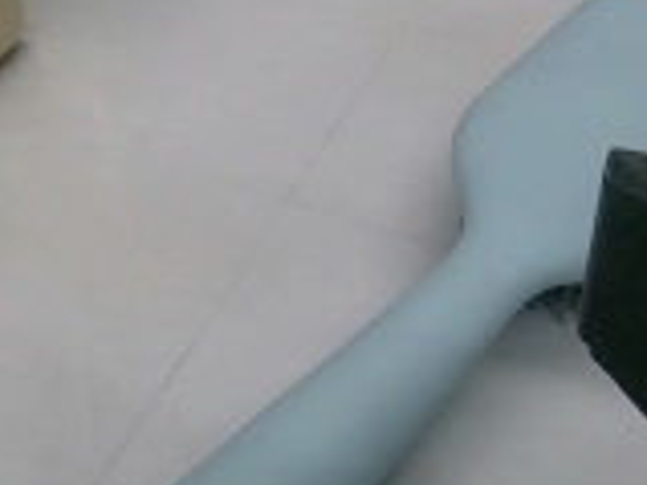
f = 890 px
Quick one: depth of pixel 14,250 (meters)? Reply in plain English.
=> 0.247 metres or so.
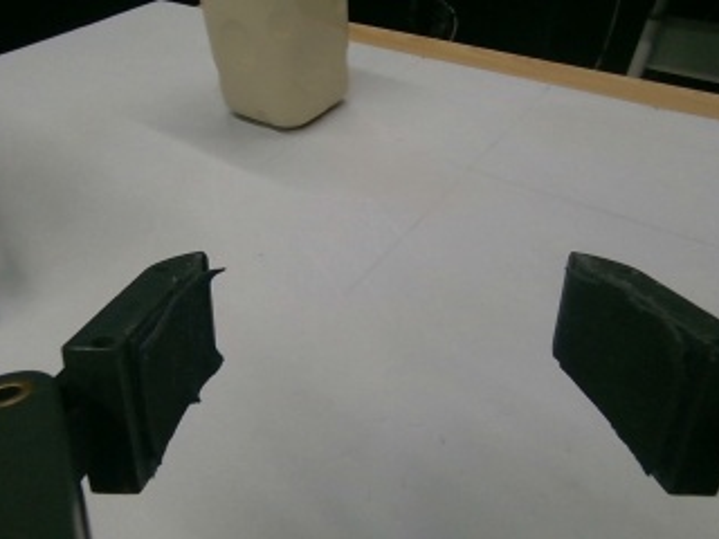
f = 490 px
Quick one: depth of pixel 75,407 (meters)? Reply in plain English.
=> 0.067 metres or so.
